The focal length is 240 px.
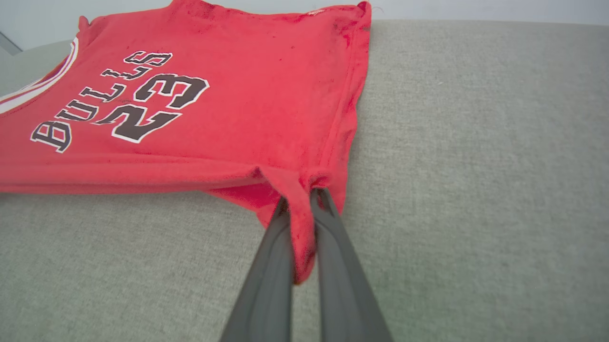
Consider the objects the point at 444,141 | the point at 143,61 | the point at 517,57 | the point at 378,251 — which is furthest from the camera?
the point at 143,61

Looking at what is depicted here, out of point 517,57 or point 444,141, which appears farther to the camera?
point 517,57

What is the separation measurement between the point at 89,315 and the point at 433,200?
212 mm

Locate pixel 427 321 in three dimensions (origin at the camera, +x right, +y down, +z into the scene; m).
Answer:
(0.059, 0.074, 0.107)

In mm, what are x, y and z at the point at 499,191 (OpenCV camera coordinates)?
(117, 14, 135)

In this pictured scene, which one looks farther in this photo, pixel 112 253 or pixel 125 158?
pixel 125 158

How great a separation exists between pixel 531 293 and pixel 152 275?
0.662ft

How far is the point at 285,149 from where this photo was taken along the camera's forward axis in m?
0.163

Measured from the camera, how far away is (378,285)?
0.117m

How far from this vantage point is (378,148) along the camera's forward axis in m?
0.158

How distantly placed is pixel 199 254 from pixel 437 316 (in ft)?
0.425

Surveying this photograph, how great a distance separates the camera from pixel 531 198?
5.13 inches

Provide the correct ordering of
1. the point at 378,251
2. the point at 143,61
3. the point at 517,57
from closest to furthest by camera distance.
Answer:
the point at 378,251 → the point at 517,57 → the point at 143,61

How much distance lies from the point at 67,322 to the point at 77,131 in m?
0.155

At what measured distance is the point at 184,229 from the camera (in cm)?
14.4

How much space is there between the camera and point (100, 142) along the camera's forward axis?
0.186m

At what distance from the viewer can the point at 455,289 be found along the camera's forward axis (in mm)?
112

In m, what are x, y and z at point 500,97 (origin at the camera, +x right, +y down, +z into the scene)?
(0.151, -0.054, 0.173)

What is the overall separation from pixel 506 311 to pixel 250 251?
0.434ft

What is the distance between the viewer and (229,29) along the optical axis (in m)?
0.276

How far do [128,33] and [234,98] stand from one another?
23.1 cm

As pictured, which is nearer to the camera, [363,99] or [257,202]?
[257,202]

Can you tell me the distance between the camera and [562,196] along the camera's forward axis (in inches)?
5.06
